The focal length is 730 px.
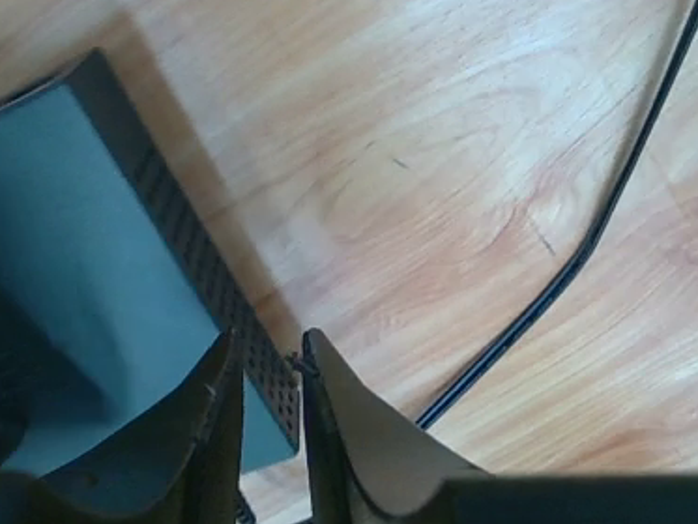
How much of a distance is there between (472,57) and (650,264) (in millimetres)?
68

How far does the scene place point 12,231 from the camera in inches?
5.36

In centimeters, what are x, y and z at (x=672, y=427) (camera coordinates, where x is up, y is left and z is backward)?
(-4.5, -8.7, -20.4)

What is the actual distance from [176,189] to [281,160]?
2.4cm

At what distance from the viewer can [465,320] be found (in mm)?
183

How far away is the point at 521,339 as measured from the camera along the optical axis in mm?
187

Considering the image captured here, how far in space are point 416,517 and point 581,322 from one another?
153mm

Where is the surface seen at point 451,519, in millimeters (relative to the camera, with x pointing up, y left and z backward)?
(-14, -5, -39)

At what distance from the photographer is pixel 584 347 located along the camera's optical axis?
0.620ft

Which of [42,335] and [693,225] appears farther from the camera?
[693,225]

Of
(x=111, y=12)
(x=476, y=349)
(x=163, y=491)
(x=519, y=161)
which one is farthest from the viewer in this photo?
(x=476, y=349)

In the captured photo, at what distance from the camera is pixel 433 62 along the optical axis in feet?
0.496

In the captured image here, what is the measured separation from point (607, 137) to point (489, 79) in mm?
30

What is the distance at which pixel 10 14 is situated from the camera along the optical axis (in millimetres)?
141

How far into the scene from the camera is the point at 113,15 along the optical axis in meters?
0.142

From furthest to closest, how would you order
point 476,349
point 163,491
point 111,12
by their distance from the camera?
point 476,349 > point 111,12 > point 163,491

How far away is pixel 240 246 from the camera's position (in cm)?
17.0

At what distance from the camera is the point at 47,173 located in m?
0.131

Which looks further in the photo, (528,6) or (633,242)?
(633,242)

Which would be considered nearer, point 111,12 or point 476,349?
point 111,12

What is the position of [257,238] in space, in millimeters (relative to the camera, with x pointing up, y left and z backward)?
(5, 22, -169)

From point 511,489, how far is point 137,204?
113 millimetres

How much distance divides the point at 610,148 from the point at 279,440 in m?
0.098
